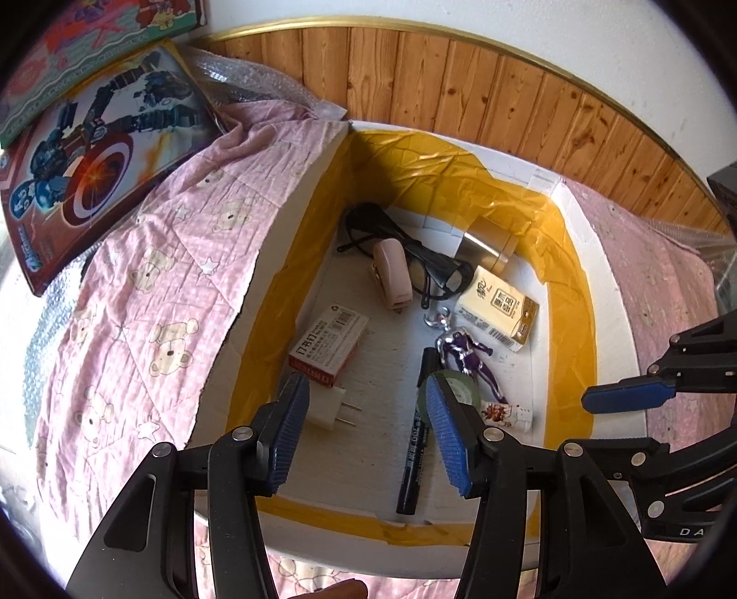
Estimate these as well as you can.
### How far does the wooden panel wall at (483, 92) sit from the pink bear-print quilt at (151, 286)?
61.4 centimetres

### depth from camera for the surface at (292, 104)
44.9 centimetres

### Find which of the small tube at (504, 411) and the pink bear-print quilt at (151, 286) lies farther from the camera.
the pink bear-print quilt

